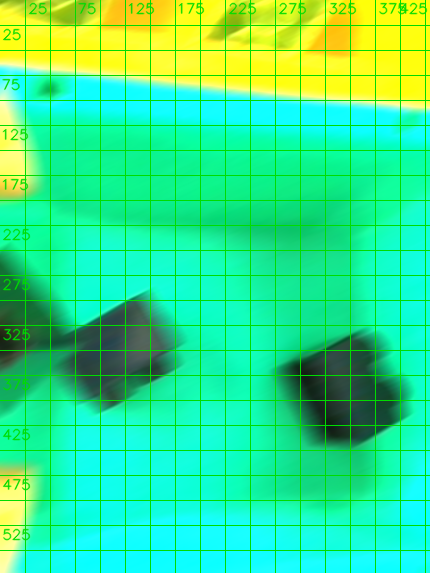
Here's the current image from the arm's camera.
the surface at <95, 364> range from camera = 16.8 centimeters
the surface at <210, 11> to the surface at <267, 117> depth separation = 9.0 centimeters
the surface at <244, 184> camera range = 17.7 centimeters
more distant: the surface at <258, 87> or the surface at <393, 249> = The surface at <393, 249>
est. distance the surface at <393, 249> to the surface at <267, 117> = 7.9 centimeters
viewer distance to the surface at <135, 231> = 20.8 centimeters
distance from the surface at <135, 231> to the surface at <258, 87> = 7.8 centimeters
